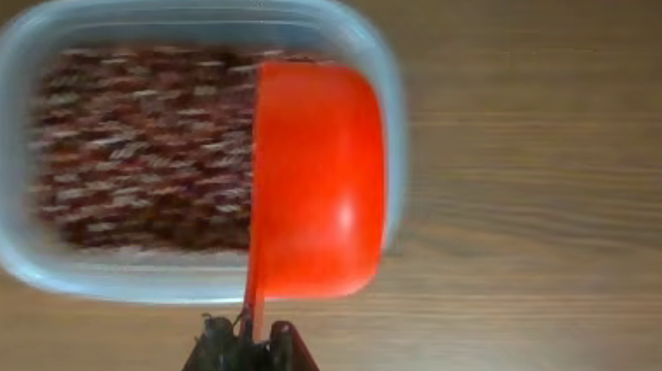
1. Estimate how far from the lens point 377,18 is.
~12 inches.
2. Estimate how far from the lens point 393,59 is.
~12 inches.
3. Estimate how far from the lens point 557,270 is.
~12 inches.
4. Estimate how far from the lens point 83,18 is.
~8 inches.
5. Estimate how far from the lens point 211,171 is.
~9 inches.
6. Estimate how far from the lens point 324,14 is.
~8 inches.
